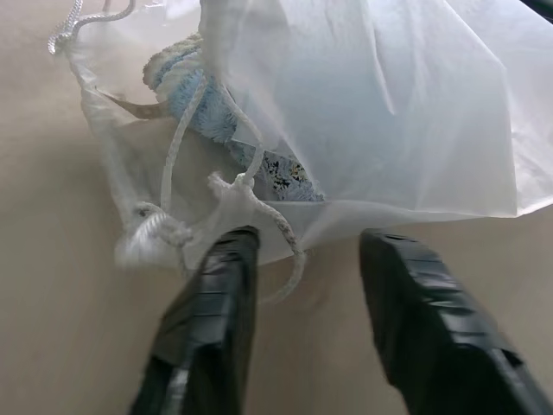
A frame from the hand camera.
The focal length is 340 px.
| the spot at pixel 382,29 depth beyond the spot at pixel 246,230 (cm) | 3 |
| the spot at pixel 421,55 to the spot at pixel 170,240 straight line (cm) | 10 |
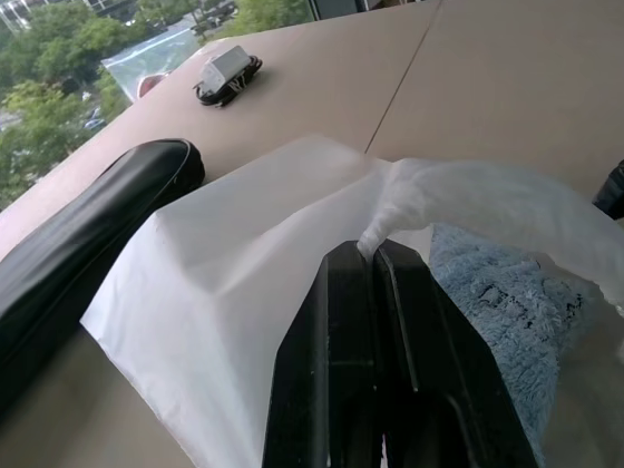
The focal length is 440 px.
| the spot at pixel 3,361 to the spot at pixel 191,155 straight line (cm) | 19 |
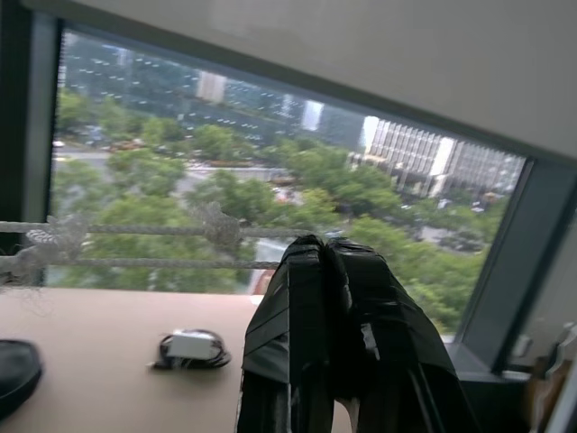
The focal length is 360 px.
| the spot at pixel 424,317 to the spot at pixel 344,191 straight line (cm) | 80 |
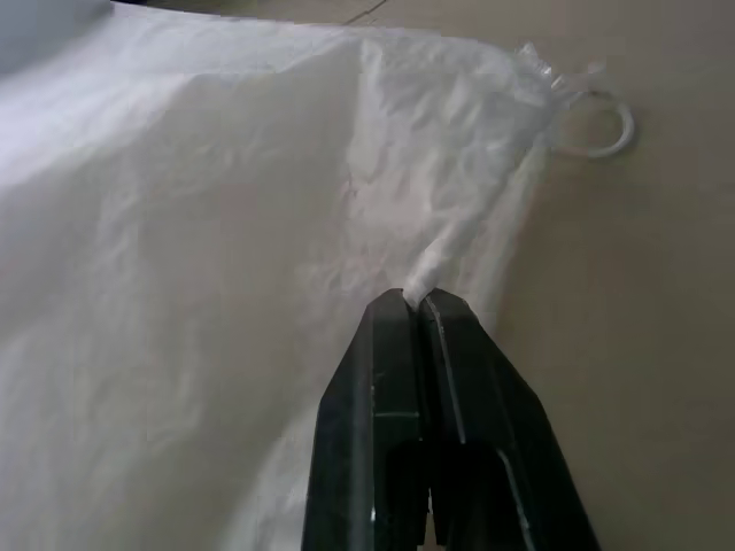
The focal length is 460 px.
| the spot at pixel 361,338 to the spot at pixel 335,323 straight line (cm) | 3 |
